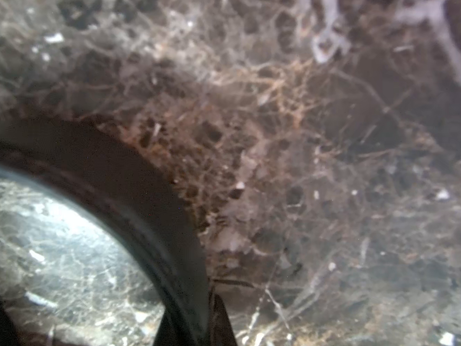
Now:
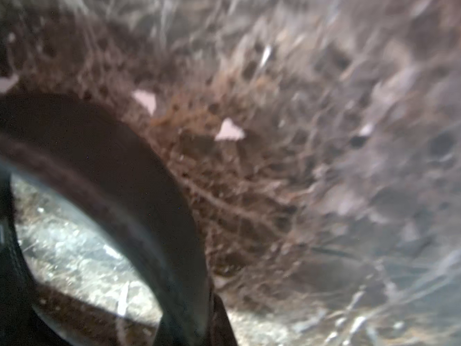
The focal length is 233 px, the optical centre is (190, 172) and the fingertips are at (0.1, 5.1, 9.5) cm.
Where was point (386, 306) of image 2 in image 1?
[278, 322]
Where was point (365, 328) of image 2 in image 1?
[265, 342]
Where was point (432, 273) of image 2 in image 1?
[305, 292]
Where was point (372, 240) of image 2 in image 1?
[258, 270]
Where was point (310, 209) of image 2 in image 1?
[208, 248]
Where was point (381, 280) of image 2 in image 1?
[271, 300]
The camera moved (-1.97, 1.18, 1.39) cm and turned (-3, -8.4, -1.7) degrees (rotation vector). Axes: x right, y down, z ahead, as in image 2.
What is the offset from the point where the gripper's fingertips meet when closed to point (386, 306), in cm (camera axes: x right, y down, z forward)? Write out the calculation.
Match in image 1: (278, 322)
Lens distortion: small
With the camera's turn undone = (278, 322) rotated by (3, 8.4, 1.7) degrees = (311, 318)
Shift in x = 311 - 386 = -75 px
Pixels from centre = 311 - 190 = 121 px
Depth = (focal length * move right - pixels from centre * move ahead) / shift = (233 * (-1.97) - 121 * 1.39) / (-75) = (-459.01 - 168.19) / (-75) = -627.2 / (-75) = 8.4 cm
Right of the camera ≈ 7.0 cm
Down from the camera ≈ 4.5 cm
Offset = (right, down, depth) - fingertips = (7.0, 4.5, 8.4) - (0.1, 5.1, 9.5) = (6.9, -0.6, -1.1) cm
Between the fingers? no
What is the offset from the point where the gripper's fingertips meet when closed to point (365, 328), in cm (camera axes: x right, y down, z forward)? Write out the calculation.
Match in image 1: (265, 342)
Lens distortion: small
With the camera's turn undone = (265, 342) rotated by (3, 8.4, 1.7) degrees = (296, 336)
Shift in x = 296 - 365 = -69 px
Pixels from centre = 296 - 190 = 106 px
Depth = (focal length * move right - pixels from centre * move ahead) / shift = (233 * (-1.97) - 106 * 1.39) / (-69) = (-459.01 - 147.34) / (-69) = -606.35 / (-69) = 8.8 cm
Right of the camera ≈ 6.6 cm
Down from the camera ≈ 5.5 cm
Offset = (right, down, depth) - fingertips = (6.6, 5.5, 8.8) - (0.1, 5.1, 9.5) = (6.5, 0.4, -0.7) cm
Between the fingers? no
